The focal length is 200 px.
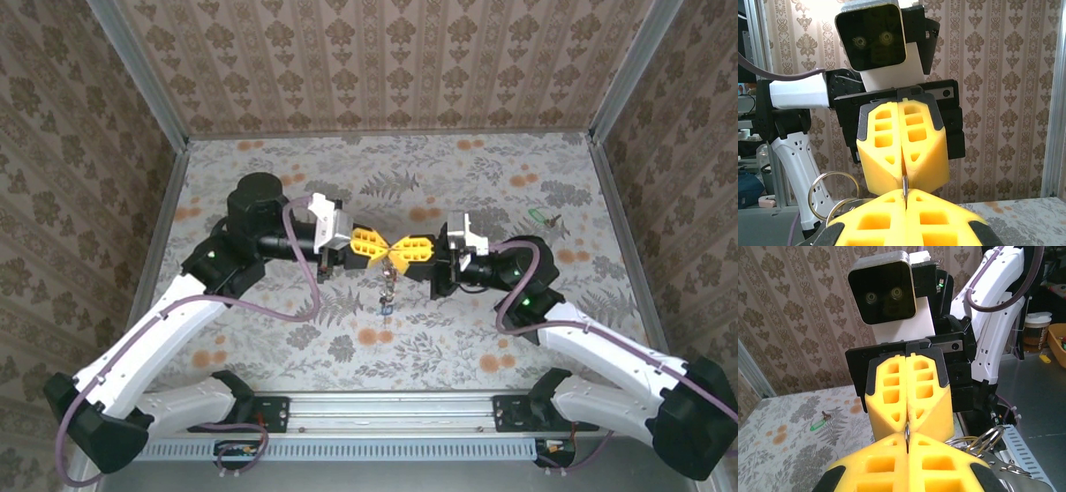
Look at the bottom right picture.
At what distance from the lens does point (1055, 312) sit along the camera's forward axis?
892mm

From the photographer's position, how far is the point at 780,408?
71.4 cm

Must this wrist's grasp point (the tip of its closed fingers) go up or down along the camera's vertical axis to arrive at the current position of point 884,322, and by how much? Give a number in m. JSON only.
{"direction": "up", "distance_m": 0.070}

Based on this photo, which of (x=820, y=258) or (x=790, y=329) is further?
(x=790, y=329)

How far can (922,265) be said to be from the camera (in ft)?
0.426

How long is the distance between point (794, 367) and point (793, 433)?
0.288 meters

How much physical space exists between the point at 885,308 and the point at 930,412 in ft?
0.273

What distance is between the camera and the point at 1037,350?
2.436 feet

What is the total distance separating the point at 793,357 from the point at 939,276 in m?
0.723

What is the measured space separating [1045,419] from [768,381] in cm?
97.8

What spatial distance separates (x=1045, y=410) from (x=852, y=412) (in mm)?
565

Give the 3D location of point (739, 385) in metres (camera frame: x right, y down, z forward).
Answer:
(-0.608, 0.059, 0.732)

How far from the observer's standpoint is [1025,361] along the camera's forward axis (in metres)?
0.724

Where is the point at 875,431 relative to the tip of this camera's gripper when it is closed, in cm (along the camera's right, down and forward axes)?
(-1.8, 0.1, 1.9)

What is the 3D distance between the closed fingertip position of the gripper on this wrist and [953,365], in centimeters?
9.2

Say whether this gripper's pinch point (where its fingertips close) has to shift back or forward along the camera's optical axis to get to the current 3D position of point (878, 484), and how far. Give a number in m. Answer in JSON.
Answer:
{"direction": "back", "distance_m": 0.034}

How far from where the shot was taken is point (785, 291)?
62.6 centimetres

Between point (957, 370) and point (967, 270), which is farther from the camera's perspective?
point (967, 270)

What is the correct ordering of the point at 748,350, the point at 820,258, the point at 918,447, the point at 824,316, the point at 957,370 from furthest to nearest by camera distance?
the point at 748,350, the point at 824,316, the point at 820,258, the point at 957,370, the point at 918,447

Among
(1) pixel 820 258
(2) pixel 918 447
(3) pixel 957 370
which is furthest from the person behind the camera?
(1) pixel 820 258

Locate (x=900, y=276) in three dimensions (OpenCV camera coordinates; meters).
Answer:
(-0.002, -0.060, 0.129)

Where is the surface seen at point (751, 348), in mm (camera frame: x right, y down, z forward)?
(-561, -78, 730)

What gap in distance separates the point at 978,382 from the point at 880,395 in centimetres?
37.8

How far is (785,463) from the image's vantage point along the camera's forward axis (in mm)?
521

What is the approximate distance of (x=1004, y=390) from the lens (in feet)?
2.048

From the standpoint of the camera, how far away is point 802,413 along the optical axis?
67.6cm

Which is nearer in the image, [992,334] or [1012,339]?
[992,334]
